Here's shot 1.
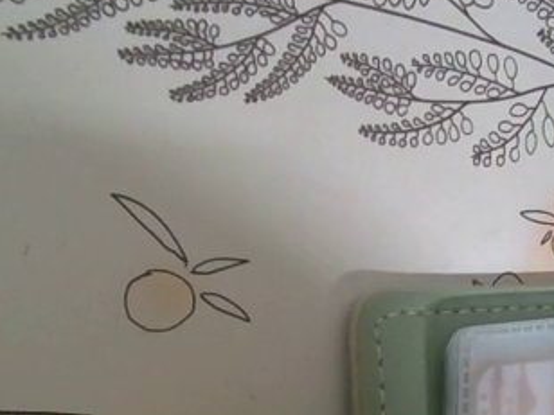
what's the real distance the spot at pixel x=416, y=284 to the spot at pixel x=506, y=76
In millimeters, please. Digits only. 35
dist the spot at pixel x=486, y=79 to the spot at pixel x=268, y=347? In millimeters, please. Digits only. 51
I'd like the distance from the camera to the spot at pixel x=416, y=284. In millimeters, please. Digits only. 99
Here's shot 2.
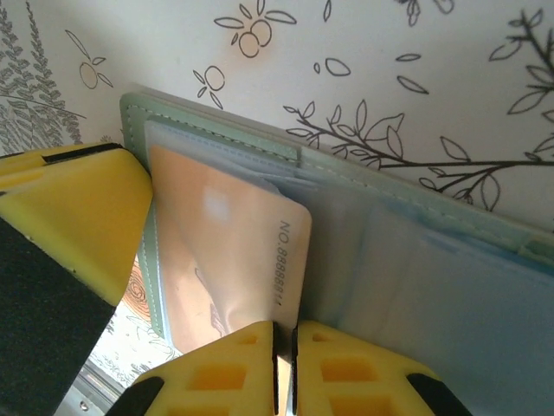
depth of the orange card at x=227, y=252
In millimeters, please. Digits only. 100
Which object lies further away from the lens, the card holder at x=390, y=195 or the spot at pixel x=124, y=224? spot at pixel x=124, y=224
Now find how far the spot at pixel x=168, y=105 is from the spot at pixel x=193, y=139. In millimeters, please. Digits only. 12
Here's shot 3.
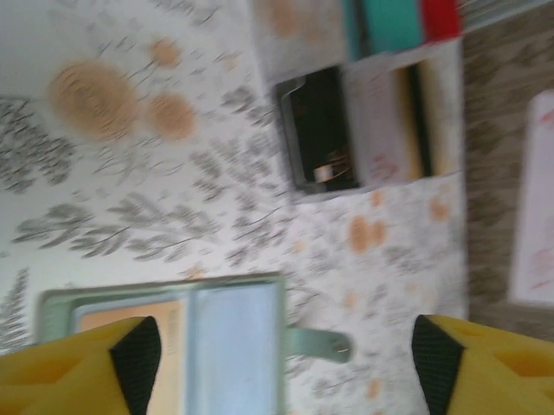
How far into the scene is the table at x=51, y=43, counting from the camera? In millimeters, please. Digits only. 160
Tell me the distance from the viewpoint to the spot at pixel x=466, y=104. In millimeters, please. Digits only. 685
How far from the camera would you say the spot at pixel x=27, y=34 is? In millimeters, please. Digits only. 154
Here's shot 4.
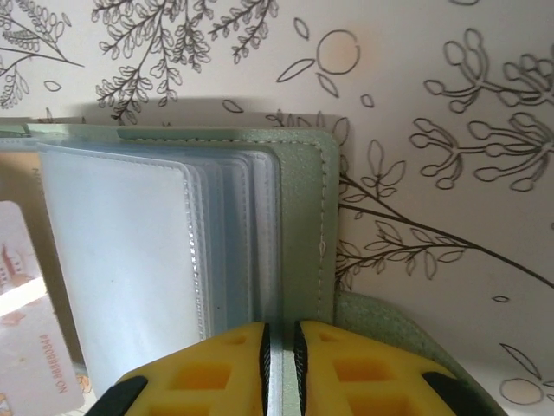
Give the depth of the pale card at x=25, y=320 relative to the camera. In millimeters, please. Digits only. 112
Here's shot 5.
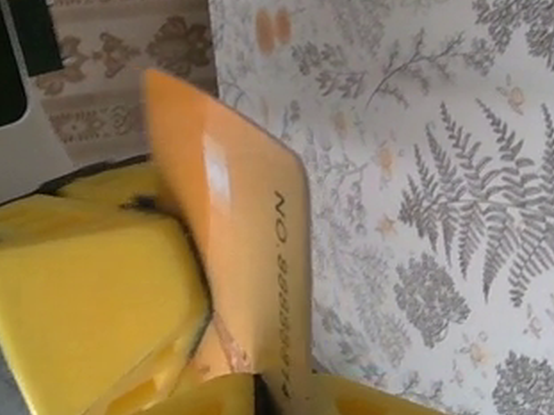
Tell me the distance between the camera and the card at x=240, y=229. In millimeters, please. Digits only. 82
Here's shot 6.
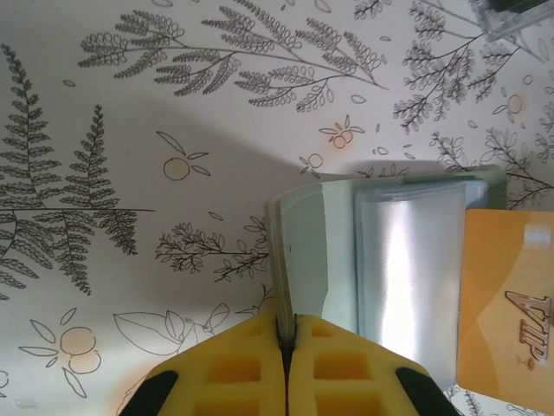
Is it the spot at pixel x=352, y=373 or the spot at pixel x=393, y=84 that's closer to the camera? spot at pixel x=352, y=373
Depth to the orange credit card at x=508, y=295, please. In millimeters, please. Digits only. 141
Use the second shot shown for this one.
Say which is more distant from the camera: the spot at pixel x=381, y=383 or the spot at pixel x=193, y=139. spot at pixel x=193, y=139
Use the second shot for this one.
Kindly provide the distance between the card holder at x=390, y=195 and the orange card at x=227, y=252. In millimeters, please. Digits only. 52
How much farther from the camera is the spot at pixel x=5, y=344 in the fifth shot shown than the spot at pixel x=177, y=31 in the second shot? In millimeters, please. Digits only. 23
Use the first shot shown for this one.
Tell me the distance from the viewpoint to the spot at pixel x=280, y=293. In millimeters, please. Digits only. 93
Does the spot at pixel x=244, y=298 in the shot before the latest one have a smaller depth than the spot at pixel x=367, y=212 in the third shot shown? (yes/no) Yes.
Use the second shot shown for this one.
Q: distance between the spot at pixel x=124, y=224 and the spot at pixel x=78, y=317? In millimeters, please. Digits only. 25
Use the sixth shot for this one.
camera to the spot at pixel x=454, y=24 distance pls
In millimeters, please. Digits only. 146
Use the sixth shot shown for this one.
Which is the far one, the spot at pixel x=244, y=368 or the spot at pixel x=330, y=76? spot at pixel x=330, y=76
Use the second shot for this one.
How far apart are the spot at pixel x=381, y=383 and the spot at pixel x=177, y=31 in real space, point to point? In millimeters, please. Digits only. 86
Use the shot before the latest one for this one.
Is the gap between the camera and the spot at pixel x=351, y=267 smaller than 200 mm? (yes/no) No.
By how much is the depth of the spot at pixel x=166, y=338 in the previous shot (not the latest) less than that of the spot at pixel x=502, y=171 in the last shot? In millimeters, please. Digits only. 59
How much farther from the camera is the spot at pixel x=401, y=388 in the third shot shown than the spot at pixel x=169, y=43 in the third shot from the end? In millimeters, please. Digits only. 314
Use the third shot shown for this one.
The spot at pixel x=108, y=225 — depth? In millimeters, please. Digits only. 175
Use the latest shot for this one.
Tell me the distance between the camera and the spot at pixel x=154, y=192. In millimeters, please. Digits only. 115
